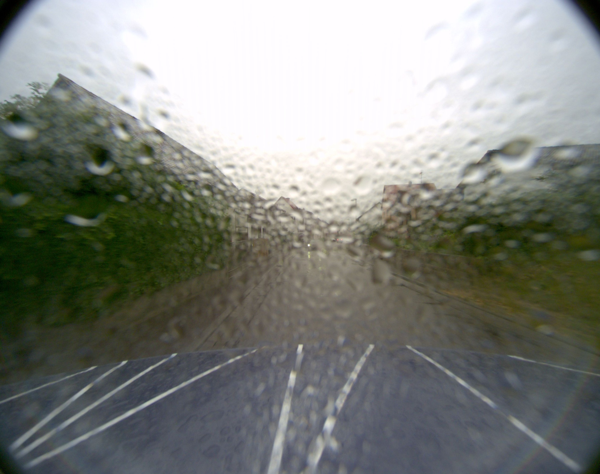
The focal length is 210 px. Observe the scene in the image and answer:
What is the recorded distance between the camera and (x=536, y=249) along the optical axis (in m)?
6.46

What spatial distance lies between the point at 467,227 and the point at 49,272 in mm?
9697

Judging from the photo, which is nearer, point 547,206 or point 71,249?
point 71,249

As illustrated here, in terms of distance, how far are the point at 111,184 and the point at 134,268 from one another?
138 cm

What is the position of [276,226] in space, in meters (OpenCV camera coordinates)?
(-3.65, -1.97, 30.88)

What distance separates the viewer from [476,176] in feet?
59.5

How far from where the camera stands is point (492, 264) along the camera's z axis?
6246 mm

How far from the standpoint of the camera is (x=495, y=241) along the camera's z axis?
6574 millimetres

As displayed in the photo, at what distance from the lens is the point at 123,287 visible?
131 inches

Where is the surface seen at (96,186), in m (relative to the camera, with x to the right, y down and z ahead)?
(-3.13, -0.81, 3.22)

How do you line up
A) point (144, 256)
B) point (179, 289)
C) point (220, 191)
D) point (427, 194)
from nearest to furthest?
point (144, 256) < point (179, 289) < point (220, 191) < point (427, 194)

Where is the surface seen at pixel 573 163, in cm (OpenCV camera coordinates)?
(1417, -393, 1098)

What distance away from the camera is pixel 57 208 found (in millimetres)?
2960

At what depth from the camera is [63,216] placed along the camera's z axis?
2.99 metres

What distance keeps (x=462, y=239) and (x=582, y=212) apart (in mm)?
3056

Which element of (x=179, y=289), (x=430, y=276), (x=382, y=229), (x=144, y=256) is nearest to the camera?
(x=144, y=256)

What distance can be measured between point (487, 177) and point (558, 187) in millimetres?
8969

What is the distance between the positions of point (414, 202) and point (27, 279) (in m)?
31.9

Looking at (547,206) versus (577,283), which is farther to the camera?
(547,206)

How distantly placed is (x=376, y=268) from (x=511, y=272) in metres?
5.80

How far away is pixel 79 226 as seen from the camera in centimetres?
265

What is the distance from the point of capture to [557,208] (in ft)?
20.3

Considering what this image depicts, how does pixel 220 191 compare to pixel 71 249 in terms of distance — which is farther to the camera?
pixel 220 191
